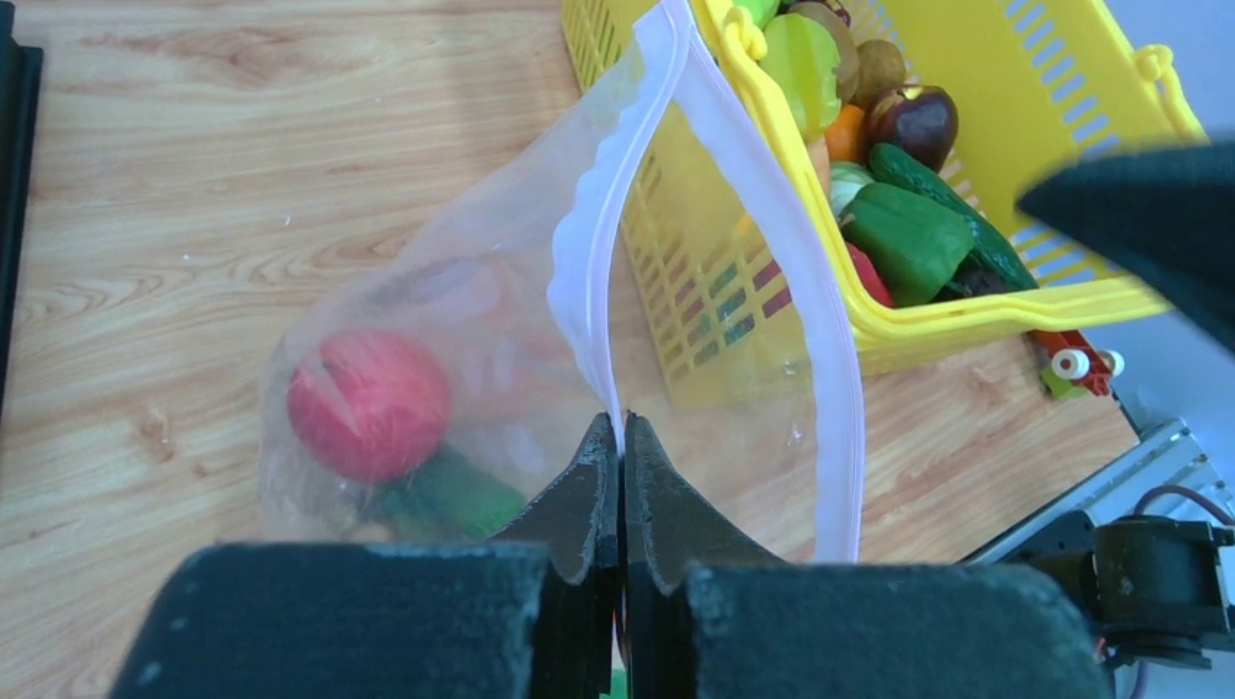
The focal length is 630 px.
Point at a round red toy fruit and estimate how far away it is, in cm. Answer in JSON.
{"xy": [370, 386], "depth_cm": 31.0}
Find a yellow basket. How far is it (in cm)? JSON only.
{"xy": [1040, 69], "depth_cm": 45.2}
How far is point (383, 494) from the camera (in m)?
0.341
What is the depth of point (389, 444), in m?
0.315
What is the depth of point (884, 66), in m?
0.521
